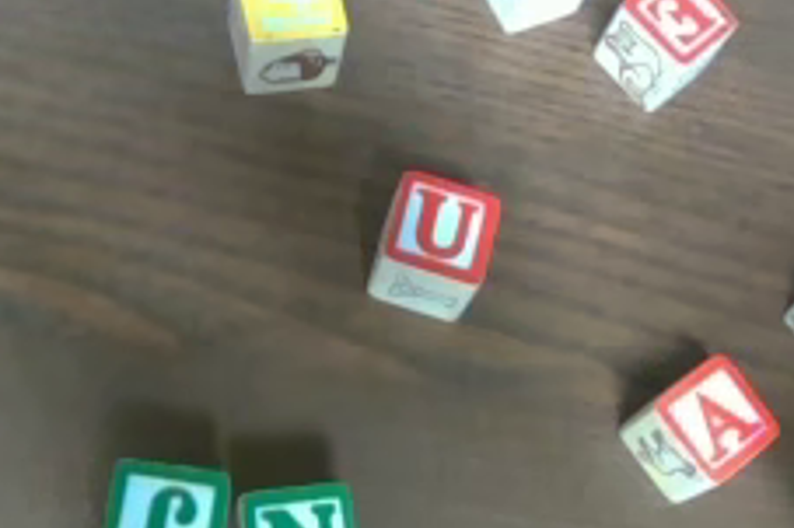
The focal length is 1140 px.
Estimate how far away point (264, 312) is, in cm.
34.6
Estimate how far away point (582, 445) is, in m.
0.356
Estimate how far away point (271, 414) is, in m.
0.338
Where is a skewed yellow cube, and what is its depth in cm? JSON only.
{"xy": [288, 8], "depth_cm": 34.1}
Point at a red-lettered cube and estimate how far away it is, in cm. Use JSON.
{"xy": [701, 431], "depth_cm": 33.1}
